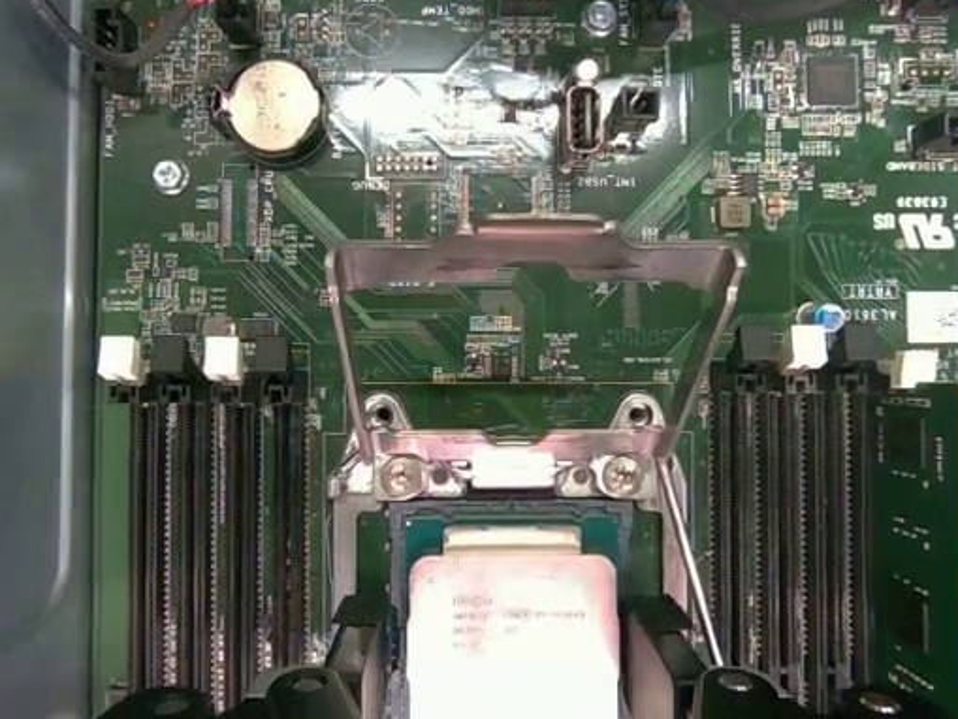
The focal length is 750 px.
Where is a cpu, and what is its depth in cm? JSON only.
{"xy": [514, 652], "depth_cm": 14.8}
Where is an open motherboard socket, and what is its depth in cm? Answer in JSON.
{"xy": [369, 526], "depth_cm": 15.9}
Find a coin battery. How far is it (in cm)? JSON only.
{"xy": [273, 106], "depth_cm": 15.8}
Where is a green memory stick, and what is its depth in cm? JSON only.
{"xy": [923, 535], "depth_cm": 14.0}
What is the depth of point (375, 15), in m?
0.165
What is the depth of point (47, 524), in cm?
14.8
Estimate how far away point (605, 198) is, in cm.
16.4
